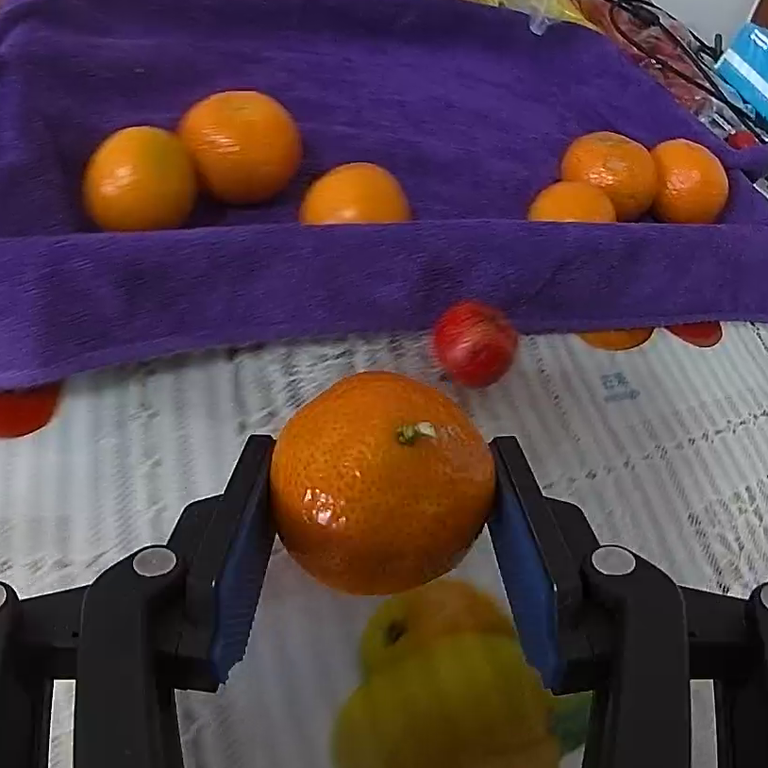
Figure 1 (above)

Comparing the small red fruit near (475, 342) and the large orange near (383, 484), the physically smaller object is the small red fruit.
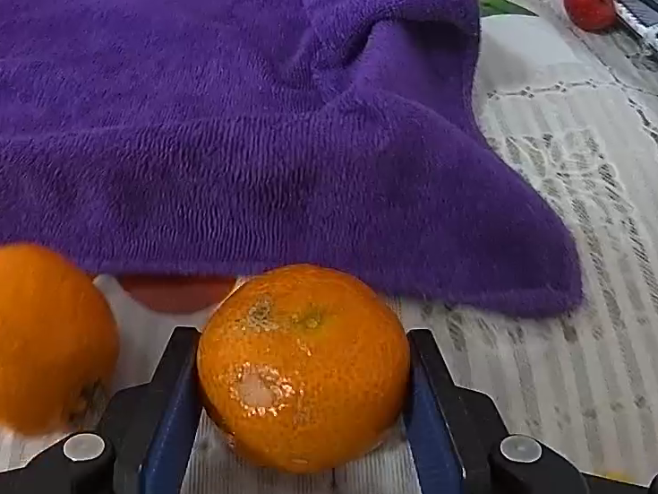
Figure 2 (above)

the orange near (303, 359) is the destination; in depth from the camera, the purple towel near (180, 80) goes closer
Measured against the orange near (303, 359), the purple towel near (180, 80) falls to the left in the image.
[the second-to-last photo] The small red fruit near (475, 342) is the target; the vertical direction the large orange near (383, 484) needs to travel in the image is up.
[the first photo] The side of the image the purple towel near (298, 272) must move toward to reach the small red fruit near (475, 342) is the right.
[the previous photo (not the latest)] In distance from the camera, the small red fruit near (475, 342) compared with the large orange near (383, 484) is farther.
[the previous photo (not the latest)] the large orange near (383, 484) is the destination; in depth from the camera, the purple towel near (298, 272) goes closer
